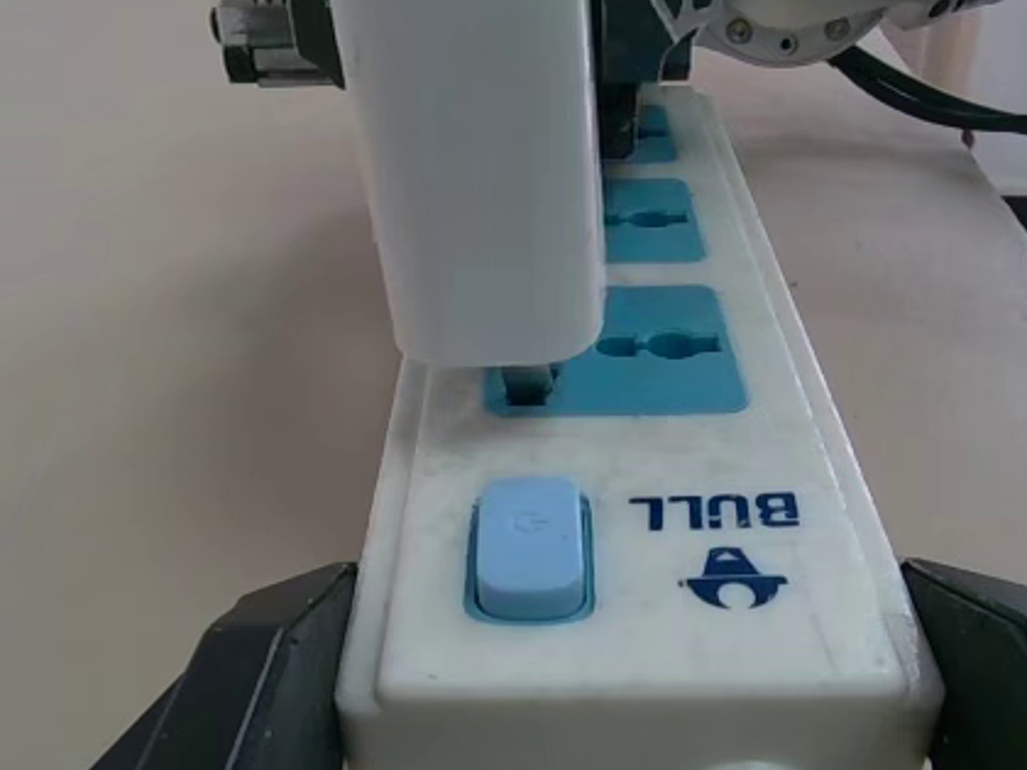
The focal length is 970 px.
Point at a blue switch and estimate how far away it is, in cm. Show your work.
Location: (531, 543)
Opposite edges: (470, 550), (590, 550)
Apparent span = 590 - 470 = 120 px
Physical span ≈ 1.2 cm
Distance = focal length × physical span / apparent span = 970 × 1.2 / 120 = 9.7 cm
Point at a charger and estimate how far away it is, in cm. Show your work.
Location: (480, 150)
Opposite edges: (357, 152), (599, 136)
Apparent span = √((599 - 357)² + (152 - 136)²) = 243 px
Physical span ≈ 2.3 cm
Distance = focal length × physical span / apparent span = 970 × 2.3 / 243 = 9.2 cm
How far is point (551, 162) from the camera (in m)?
0.090
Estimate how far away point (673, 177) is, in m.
0.181
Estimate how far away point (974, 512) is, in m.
0.162
